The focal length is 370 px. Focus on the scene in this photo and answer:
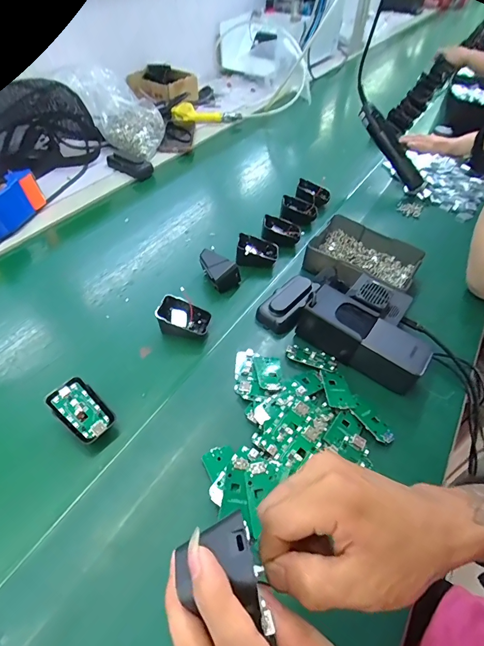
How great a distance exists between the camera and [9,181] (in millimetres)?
635

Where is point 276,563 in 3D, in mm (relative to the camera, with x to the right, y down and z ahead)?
(19, 133, 205)

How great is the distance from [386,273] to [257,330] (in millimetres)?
246

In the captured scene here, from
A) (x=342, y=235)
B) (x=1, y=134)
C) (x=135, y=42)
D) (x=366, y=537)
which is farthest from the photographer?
(x=135, y=42)

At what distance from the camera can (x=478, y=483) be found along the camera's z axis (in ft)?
0.917

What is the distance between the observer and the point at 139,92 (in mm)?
986

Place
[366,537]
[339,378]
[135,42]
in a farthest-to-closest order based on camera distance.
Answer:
1. [135,42]
2. [339,378]
3. [366,537]

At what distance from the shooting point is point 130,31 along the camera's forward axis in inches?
48.45

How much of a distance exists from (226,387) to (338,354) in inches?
6.29

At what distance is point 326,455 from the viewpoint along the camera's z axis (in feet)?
0.760

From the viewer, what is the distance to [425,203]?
786 millimetres

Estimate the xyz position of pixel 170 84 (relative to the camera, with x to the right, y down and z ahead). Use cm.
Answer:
(-19.5, -65.0, 100.9)

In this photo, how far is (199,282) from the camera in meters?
0.586

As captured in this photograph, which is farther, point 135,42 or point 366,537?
point 135,42

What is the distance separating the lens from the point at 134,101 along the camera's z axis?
891 millimetres

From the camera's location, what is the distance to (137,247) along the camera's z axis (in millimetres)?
636

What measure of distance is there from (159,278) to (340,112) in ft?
4.409

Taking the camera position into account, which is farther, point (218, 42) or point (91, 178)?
point (218, 42)

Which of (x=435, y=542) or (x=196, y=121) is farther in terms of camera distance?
(x=196, y=121)

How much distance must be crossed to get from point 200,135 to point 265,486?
0.959 m

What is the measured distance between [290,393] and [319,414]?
0.040m

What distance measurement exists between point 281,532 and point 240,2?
161.1 cm

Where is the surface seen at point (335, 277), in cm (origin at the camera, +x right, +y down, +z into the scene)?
(13.7, -6.7, 54.2)
